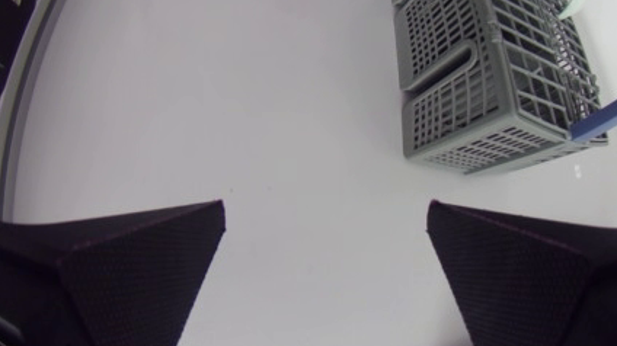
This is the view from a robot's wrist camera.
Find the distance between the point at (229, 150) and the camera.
approximately 0.223 m
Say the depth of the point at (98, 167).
approximately 0.193 m
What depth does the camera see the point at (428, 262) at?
approximately 0.253 m
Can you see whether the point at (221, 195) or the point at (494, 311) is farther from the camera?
the point at (221, 195)
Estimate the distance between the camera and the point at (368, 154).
approximately 0.255 m
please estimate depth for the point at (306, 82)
approximately 0.251 m
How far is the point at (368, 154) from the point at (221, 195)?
approximately 0.115 m
